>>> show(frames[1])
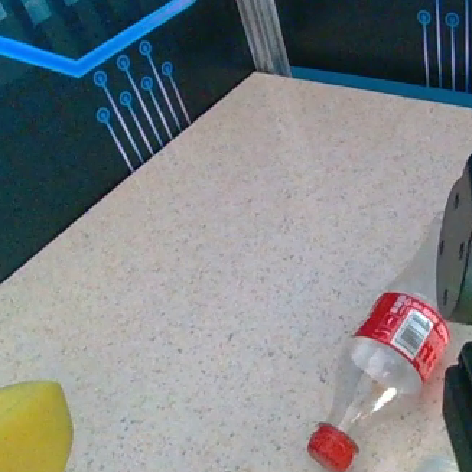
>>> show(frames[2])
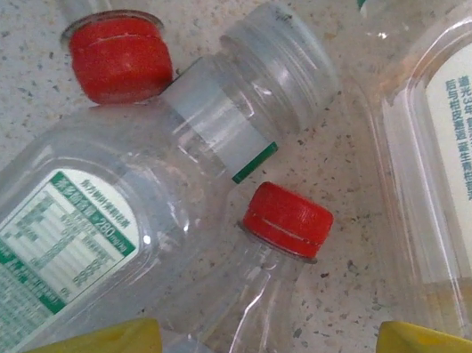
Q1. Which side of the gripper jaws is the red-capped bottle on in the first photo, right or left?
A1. Right

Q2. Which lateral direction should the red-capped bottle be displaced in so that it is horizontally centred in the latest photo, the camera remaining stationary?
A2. Right

